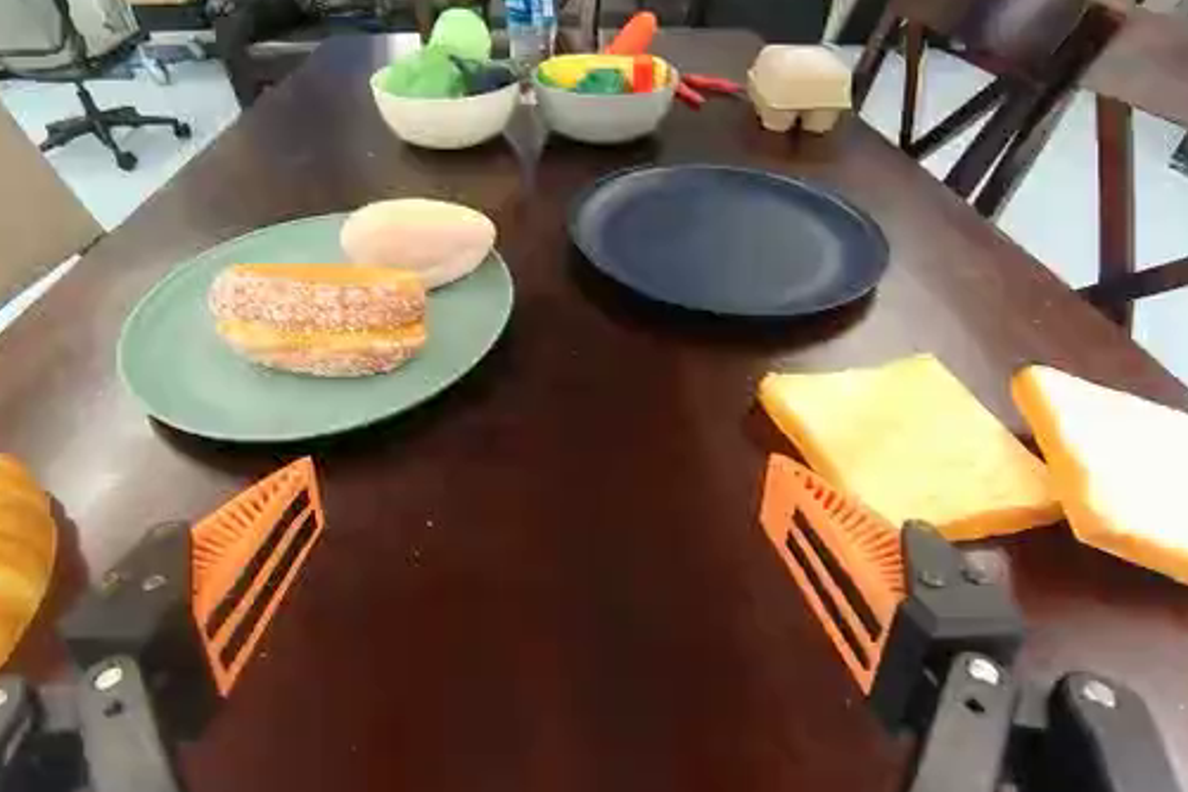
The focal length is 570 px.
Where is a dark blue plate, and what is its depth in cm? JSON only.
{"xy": [731, 240], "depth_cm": 47.3}
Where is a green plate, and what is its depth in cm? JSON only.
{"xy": [190, 392], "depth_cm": 33.7}
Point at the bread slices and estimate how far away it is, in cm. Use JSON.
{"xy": [911, 446], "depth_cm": 28.5}
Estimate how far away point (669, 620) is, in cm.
24.1
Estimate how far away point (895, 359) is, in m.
0.367
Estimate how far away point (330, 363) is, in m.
0.335
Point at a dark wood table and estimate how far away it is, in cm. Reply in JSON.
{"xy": [544, 722], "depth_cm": 21.1}
